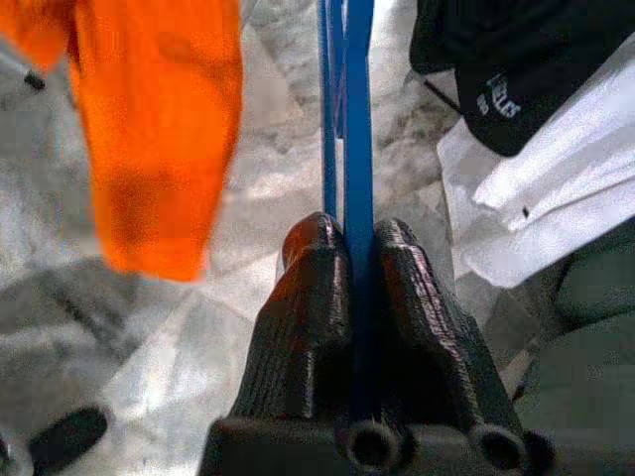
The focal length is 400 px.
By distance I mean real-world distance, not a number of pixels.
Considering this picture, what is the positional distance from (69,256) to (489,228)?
0.806 metres

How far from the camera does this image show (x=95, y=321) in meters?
0.704

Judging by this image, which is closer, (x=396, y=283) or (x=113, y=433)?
(x=396, y=283)

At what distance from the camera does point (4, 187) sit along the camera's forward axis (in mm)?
740

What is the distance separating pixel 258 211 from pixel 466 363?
2.684 ft

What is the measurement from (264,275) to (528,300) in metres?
0.637

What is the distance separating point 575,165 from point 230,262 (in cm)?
62.8

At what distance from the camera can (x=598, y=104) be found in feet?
1.909

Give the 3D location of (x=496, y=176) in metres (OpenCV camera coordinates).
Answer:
(0.323, -0.103, 0.732)

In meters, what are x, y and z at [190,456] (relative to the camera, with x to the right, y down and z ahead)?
(-0.218, 0.377, 0.671)

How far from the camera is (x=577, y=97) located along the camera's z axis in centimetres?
58.5

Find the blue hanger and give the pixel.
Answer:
[347, 118]

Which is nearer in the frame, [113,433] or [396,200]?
[113,433]

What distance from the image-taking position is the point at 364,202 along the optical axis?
0.268 ft

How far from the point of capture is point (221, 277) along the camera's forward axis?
0.788m

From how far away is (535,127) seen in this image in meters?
0.620

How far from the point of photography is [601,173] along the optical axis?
599mm

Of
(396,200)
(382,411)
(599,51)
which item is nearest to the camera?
(382,411)
